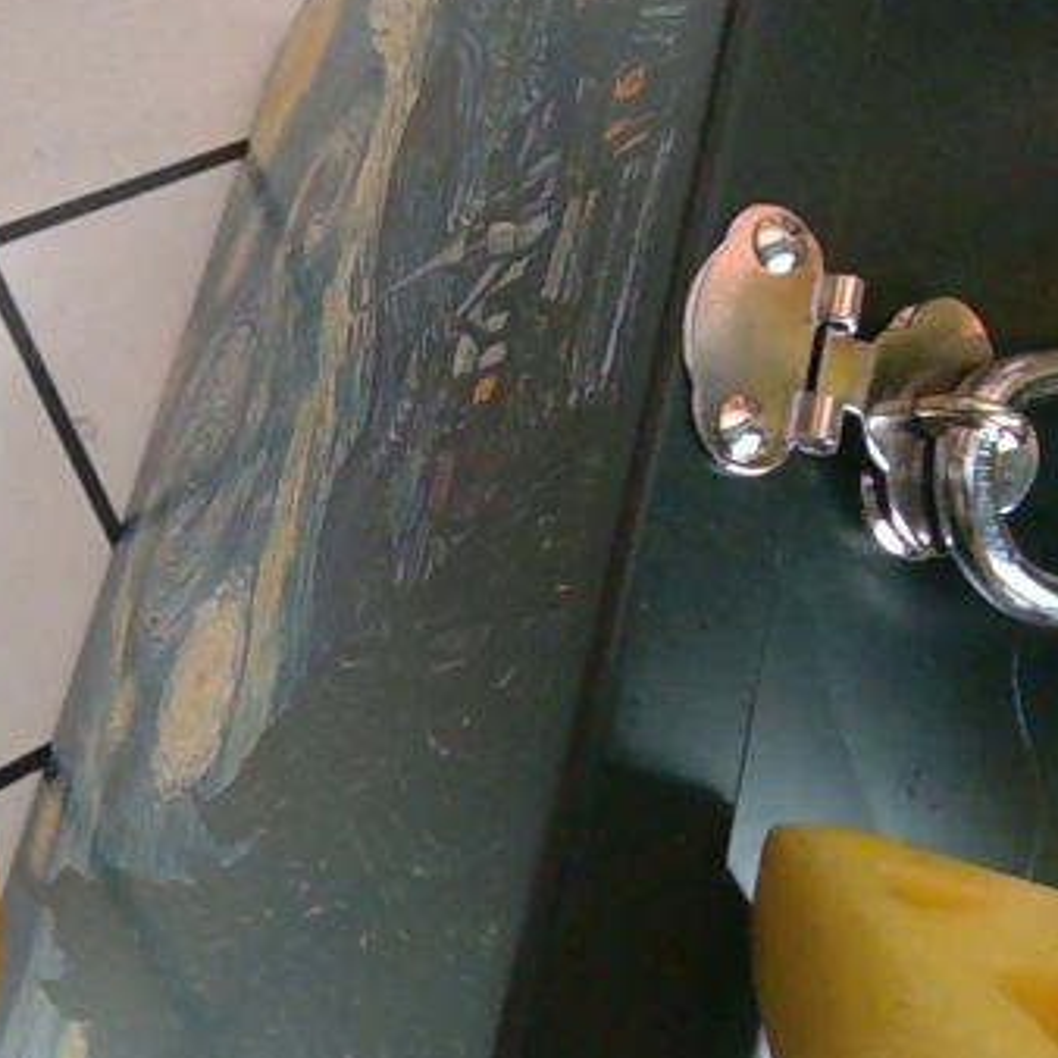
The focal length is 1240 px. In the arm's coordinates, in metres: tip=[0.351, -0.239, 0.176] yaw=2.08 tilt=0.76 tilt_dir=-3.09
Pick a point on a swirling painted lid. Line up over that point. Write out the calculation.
Swirling painted lid: at (392, 461)
Spot straight below the gripper: (242, 841)
Error right in the image: about 0.015 m
Error up in the image: about 0.039 m
Image right, in the arm's axes = (cos(yaw), sin(yaw)) = (cos(2.08), sin(2.08)) = (-0.487, 0.873)
Image up, in the arm's axes = (-sin(yaw), cos(yaw)) = (-0.873, -0.487)
Move = error right * image right + error up * image up = 0.015 * (-0.487, 0.873) + 0.039 * (-0.873, -0.487) = (-0.041, -0.006) m
Target = tip + move = (0.351, -0.239) + (-0.041, -0.006) = (0.310, -0.245) m
Distance to move = sqrt((-0.041)^2 + (-0.006)^2) = 0.041 m
Lined up before moving (within 0.02 m)? 0.041 >= 0.02, so no
